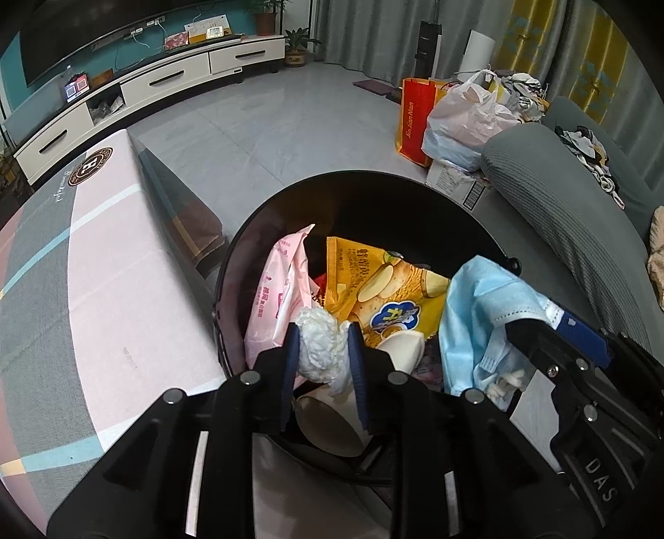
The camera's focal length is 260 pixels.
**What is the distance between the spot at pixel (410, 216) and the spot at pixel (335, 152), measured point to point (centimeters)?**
83.7 cm

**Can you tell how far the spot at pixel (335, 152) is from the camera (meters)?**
0.951 m

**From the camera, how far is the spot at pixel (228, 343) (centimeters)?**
12.4 cm

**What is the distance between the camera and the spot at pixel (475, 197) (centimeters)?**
72.6 cm

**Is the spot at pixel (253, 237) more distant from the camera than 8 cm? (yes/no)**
yes

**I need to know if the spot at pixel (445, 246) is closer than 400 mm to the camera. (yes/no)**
yes

